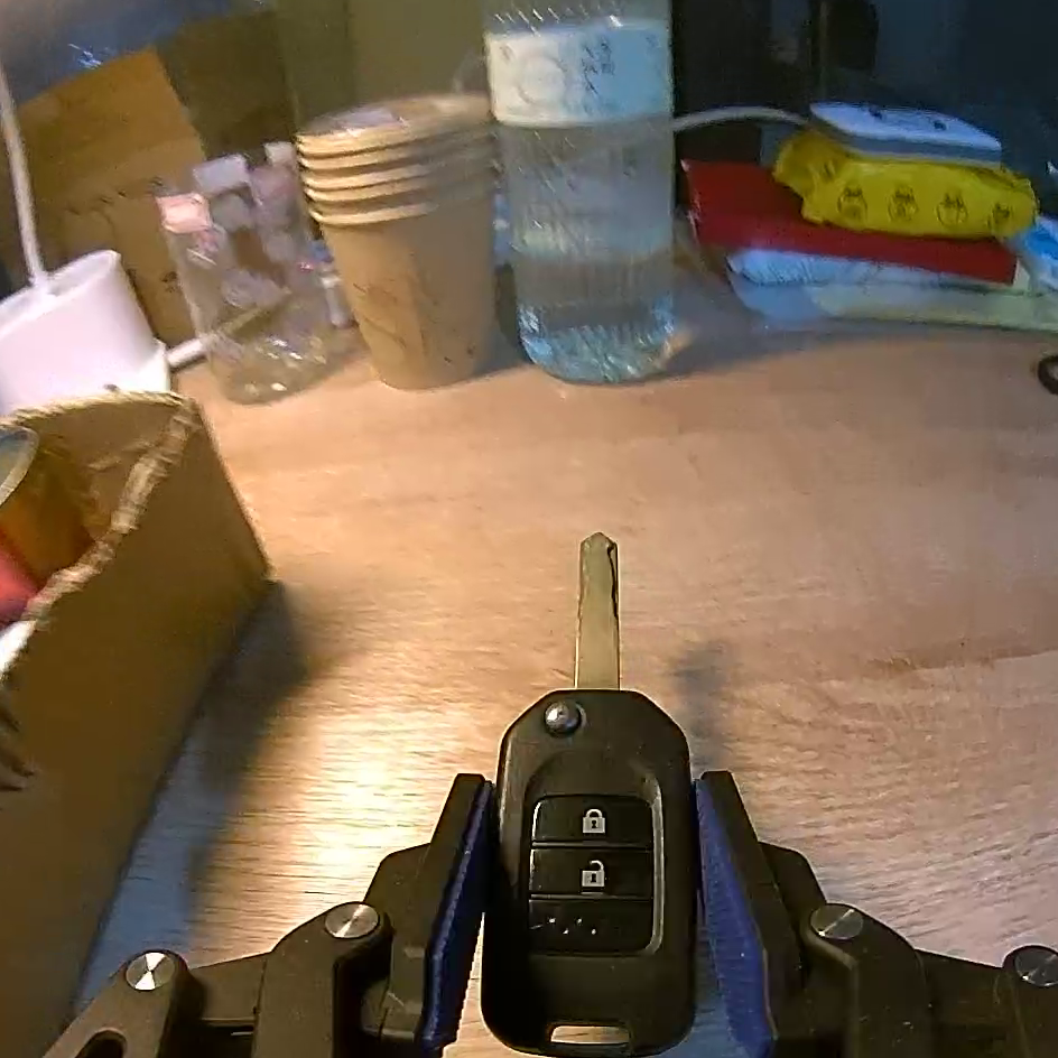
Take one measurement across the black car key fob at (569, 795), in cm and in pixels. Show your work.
True span ≈ 3.2 cm
Edges: (498, 794), (692, 799)
Span in the image = sqrt((692 - 498)^2 + (799 - 794)^2) = 194 px
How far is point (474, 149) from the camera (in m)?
0.20
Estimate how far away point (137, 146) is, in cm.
21.5
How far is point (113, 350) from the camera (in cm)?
26.2
